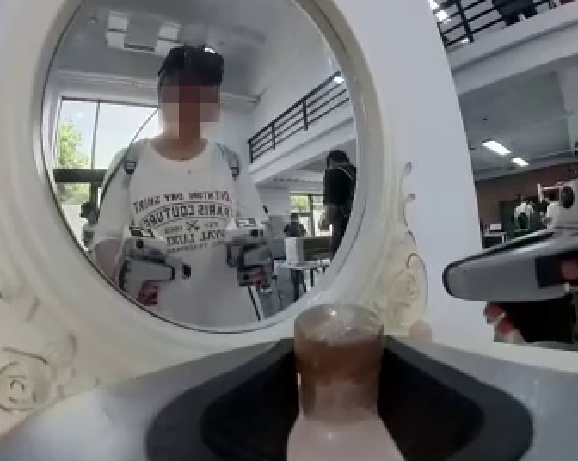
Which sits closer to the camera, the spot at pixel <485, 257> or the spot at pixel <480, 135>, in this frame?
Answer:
the spot at pixel <485, 257>
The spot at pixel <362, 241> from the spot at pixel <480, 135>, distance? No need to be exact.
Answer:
around 477 centimeters
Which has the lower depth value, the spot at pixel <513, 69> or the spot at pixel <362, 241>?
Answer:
the spot at pixel <362, 241>
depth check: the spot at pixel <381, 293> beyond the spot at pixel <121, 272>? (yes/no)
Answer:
yes
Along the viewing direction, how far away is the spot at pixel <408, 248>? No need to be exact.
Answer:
around 44 centimeters
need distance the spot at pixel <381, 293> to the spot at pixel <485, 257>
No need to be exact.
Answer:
around 27 centimeters
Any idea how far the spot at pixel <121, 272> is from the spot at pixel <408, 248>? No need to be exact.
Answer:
around 43 centimeters
